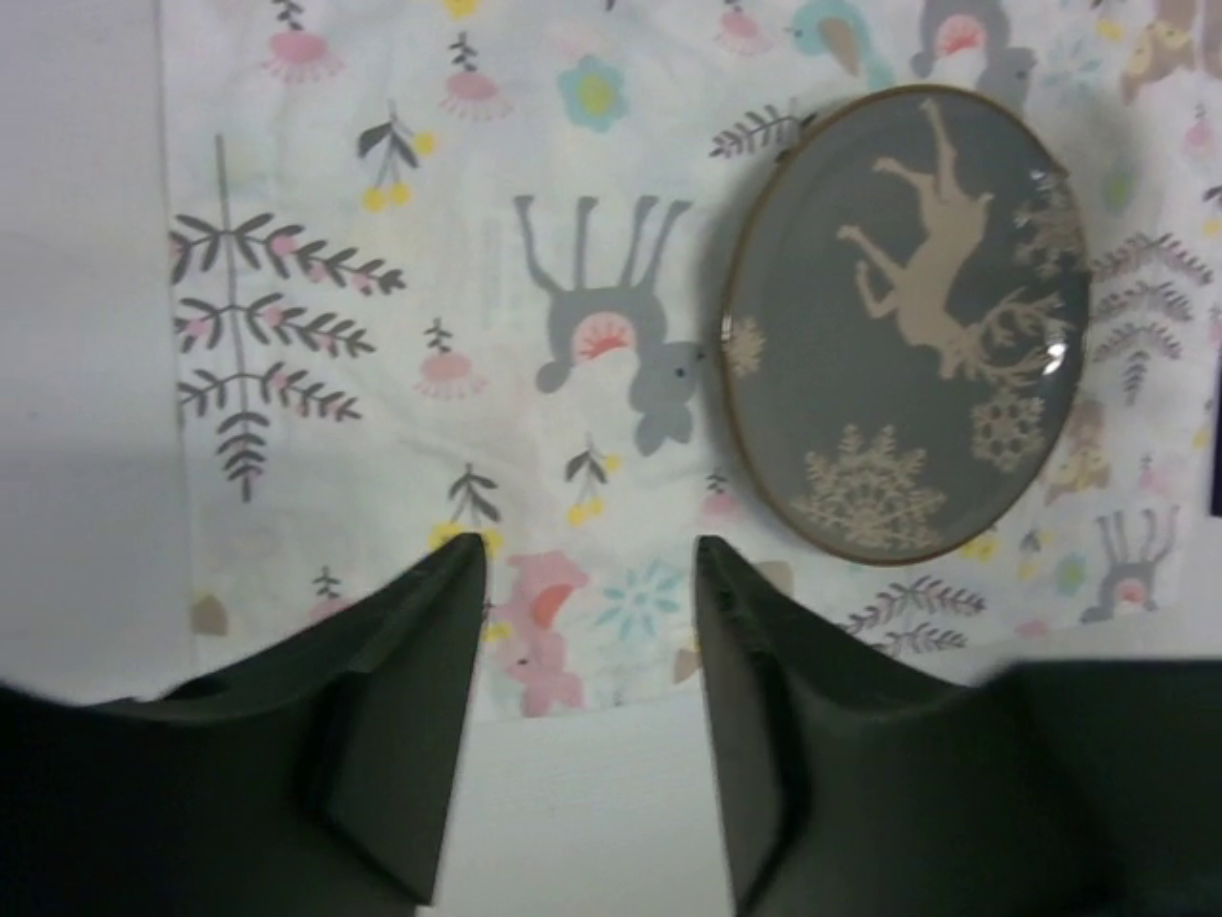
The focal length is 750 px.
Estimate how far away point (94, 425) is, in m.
0.237
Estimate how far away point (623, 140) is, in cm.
28.2
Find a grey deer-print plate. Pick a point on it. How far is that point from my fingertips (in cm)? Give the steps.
Where the fingertips would meet: at (587, 550), depth ~ 14.9 cm
Grey deer-print plate: at (909, 287), depth ~ 34.1 cm
Ahead = object depth - fingertip depth = 34.1 - 14.9 = 19.2 cm
Right of the fingertips ~ 14.0 cm
Down from the fingertips ~ -9.9 cm
Distance = sqrt(ahead**2 + right**2 + down**2) = sqrt(19.2**2 + 14.0**2 + (-9.9)**2) = 25.7 cm
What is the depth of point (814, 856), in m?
0.065
